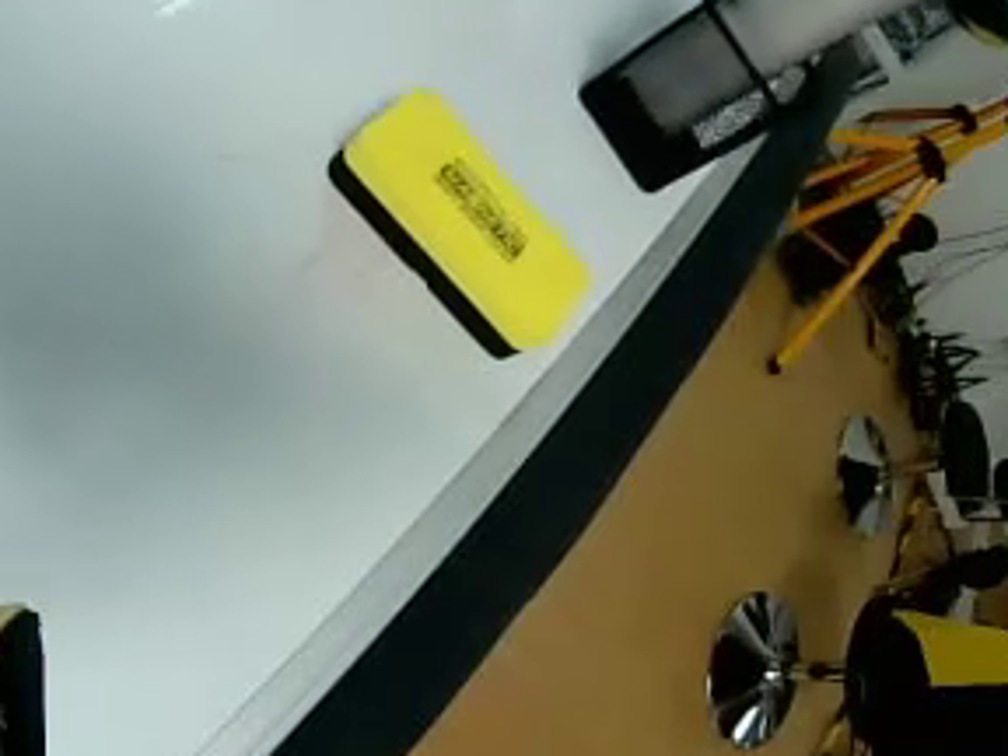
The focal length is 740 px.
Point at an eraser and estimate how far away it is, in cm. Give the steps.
Pixel: (463, 218)
Opposite edges: (368, 115), (562, 336)
Size in the image = sqrt((562 - 368)**2 + (336 - 115)**2) = 294 px
Actual size ~ 11.4 cm
Depth = focal length * actual size / size in the image = 740 * 11.4 / 294 = 28.7 cm
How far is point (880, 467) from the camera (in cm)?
196.1
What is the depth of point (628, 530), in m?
1.358
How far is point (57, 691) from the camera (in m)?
0.175
